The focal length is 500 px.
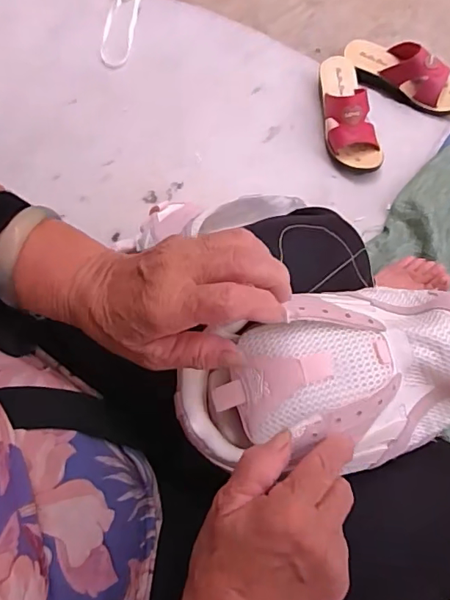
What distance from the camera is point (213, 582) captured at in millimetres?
248

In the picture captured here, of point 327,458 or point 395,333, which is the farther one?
point 395,333

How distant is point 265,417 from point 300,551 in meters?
0.09

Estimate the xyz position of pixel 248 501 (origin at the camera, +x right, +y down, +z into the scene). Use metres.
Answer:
(0.013, 0.109, 0.261)

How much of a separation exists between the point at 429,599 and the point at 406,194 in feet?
2.17

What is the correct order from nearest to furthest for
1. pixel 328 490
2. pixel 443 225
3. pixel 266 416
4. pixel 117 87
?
1. pixel 328 490
2. pixel 266 416
3. pixel 443 225
4. pixel 117 87

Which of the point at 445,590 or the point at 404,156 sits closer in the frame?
the point at 445,590

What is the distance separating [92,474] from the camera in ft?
1.05

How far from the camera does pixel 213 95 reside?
978mm

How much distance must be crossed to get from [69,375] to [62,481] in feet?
0.31

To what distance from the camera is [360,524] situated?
1.181 feet

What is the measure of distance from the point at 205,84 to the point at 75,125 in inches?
10.03

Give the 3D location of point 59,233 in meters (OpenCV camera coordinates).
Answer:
(-0.102, -0.040, 0.315)

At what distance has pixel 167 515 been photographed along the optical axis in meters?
0.39

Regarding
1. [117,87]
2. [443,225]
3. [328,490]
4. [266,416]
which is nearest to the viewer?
[328,490]

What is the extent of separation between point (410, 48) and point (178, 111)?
42.8 centimetres

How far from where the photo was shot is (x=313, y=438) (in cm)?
29.4

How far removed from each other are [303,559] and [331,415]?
8.7 cm

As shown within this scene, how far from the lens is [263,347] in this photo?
32.7 cm

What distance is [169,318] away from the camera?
0.884 ft

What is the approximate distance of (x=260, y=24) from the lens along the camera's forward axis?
1056 mm

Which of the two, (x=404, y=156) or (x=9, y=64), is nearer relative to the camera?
(x=404, y=156)

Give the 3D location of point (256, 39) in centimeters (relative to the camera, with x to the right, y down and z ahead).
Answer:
(6.2, -49.4, 100.4)
